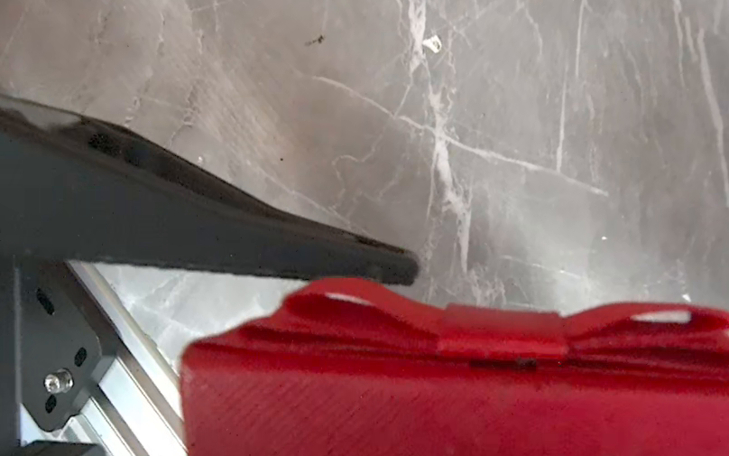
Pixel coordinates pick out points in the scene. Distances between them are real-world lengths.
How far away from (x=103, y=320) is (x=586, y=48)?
273 millimetres

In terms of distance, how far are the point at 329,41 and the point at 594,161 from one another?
0.125 meters

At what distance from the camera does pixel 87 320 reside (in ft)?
1.135

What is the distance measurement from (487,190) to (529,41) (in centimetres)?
5.4

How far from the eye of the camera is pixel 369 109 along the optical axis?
10.60 inches

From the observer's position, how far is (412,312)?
3.01 inches

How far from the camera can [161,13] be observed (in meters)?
0.328

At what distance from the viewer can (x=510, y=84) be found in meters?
0.237

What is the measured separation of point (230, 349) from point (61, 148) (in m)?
0.041

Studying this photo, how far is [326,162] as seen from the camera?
0.919 feet

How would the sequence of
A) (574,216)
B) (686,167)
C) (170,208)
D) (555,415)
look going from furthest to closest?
(574,216) > (686,167) > (170,208) > (555,415)

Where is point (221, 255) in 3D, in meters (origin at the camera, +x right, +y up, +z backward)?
(-0.022, -0.005, -0.106)

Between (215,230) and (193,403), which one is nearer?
(193,403)

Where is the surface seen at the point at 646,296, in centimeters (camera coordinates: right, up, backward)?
(10.4, -2.3, -20.7)

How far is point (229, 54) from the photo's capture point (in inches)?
12.09

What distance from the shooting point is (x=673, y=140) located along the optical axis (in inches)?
8.04

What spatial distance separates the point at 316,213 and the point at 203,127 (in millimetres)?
71

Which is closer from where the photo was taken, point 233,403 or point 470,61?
point 233,403

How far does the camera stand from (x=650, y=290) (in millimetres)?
207

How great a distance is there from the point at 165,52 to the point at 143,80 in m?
0.018

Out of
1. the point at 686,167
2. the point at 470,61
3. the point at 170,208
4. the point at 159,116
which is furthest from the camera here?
the point at 159,116

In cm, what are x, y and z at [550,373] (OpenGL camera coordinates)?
(2.2, -1.6, -6.9)

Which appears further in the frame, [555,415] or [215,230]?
[215,230]
